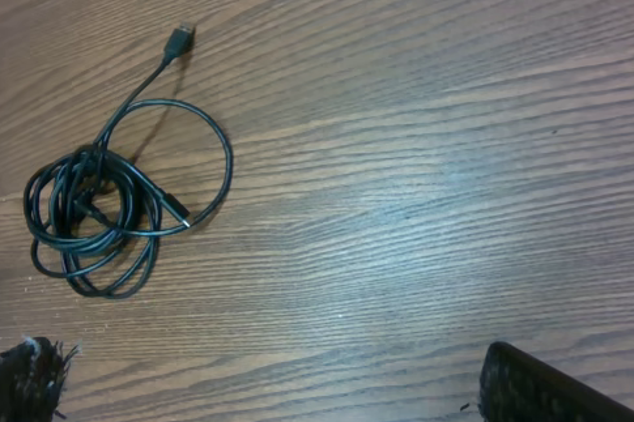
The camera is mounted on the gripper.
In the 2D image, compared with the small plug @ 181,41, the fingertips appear lower.
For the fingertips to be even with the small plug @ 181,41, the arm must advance 12.2 inches.
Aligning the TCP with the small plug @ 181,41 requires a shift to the left.
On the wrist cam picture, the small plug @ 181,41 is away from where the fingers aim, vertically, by 2.0 inches up.
